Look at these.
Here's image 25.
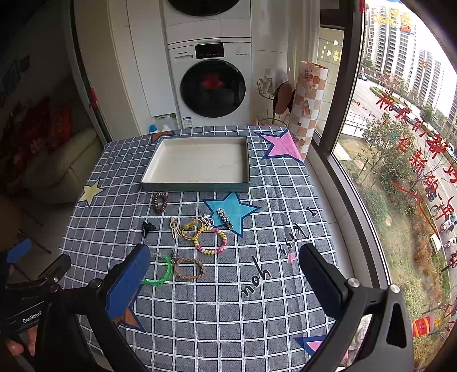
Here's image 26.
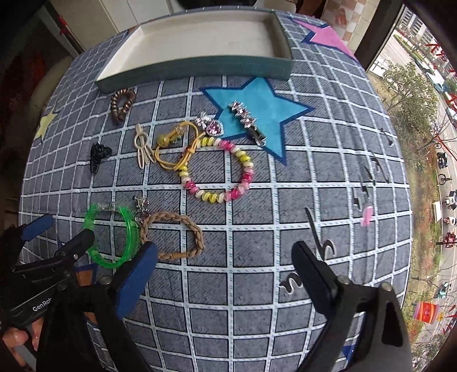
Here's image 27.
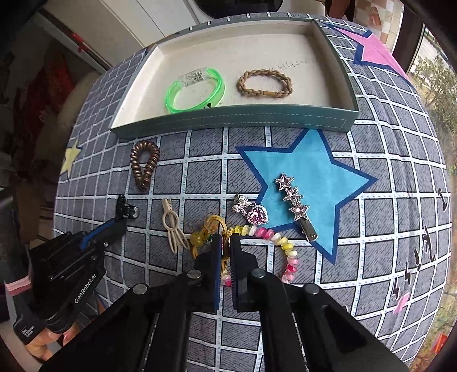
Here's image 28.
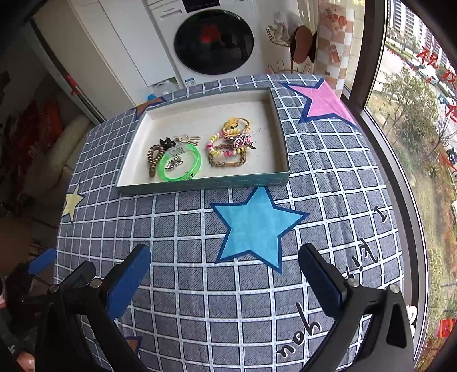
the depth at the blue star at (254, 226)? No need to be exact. 231 mm
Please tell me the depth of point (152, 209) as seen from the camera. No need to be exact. 274 mm
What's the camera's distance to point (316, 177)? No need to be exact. 237 mm
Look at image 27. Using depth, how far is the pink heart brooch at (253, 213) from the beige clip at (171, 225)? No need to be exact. 81 mm
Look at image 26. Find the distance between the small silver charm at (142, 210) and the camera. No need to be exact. 161 mm
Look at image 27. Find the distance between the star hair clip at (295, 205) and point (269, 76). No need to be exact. 150 mm
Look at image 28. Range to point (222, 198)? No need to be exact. 257 mm
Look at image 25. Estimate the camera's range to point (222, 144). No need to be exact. 564 mm
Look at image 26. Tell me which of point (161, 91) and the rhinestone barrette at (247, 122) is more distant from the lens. point (161, 91)
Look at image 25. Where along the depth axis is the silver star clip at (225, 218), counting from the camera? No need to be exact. 388 mm
